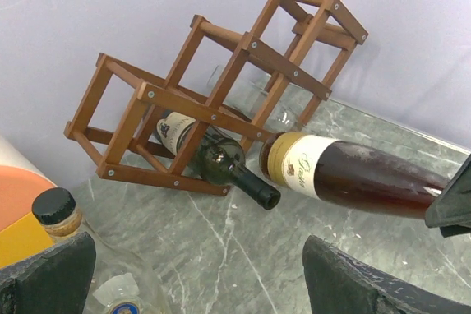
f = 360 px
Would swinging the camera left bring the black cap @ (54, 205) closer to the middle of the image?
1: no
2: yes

2

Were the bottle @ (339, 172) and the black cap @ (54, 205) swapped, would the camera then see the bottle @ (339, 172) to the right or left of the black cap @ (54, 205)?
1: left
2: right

1

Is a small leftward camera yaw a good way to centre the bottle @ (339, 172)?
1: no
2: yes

1

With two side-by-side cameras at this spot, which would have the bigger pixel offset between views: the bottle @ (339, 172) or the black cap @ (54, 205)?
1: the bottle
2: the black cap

2

